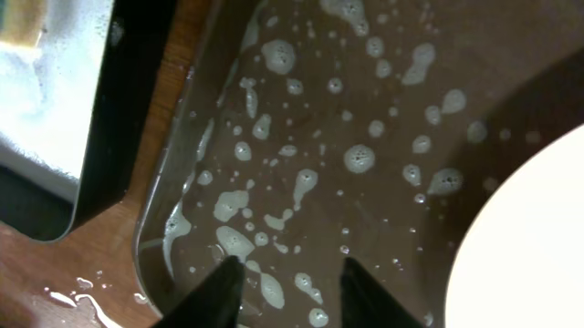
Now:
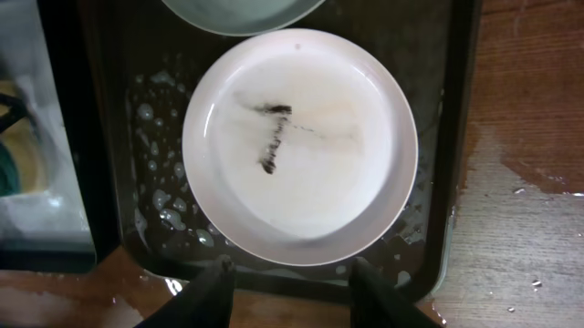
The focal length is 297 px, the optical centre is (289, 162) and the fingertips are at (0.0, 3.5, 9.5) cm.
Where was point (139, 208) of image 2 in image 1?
[183, 203]
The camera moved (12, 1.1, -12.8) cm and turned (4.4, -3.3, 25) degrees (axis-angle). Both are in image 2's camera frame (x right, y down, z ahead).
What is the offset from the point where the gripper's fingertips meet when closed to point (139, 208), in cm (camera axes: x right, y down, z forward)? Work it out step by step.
Match in image 1: (183, 203)
Lens distortion: small
Corrected for the turn = (183, 203) rotated by (-4.4, 3.3, -25) degrees = (232, 263)
Parallax in x = 232 - 139 = 93 px
Pixels from centre = 232 - 289 = -57 px
Depth = (focal length * move right - pixels from centre * move ahead) / parallax = (297 * 12 - (-57) * (-12.8)) / 93 = (3564 - 729.6) / 93 = 2834.4 / 93 = 30.5 cm
Right of the camera = (x - centre x) * depth / focal length = (139 - 289) * 30.5 / 297 = -15.4 cm
Down from the camera = (y - centre y) * depth / focal length = (208 - 162) * 30.5 / 297 = 4.7 cm
From the fingertips = (right, down, depth) - fingertips = (-15.4, 4.7, 30.5) - (0.0, 3.5, 9.5) = (-15.4, 1.2, 21.0) cm
Between the fingers? no
